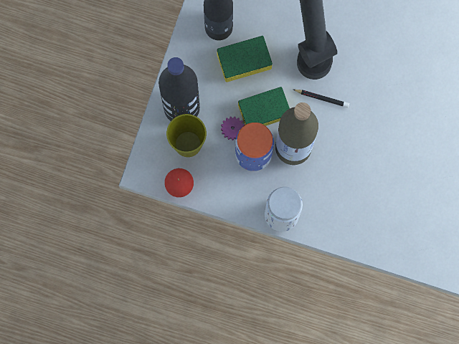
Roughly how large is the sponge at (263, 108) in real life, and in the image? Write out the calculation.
Physical size ≈ 10.0 cm
Edges: (241, 116), (287, 101)
Size in the image = √((287 − 241)² + (116 − 101)²) = 48 px
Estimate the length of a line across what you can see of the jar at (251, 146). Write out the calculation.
Physical size ≈ 7.4 cm
Edges: (235, 146), (272, 146)
Size in the image = 272 − 235 = 37 px
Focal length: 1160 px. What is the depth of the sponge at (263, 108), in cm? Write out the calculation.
Depth = focal length × physical size / size in the image = 1160 × 10.0 / 48 = 241.7 cm
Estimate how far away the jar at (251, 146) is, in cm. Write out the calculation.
Depth = focal length × physical size / size in the image = 1160 × 7.4 / 37 = 232.0 cm
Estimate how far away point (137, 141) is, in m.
2.42
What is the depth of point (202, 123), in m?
2.33
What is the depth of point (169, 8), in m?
3.45
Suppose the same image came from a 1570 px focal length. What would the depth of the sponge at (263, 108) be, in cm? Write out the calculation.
Depth = focal length × physical size / size in the image = 1570 × 10.0 / 48 = 327.1 cm
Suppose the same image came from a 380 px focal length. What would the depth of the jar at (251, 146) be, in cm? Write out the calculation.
Depth = focal length × physical size / size in the image = 380 × 7.4 / 37 = 76.0 cm
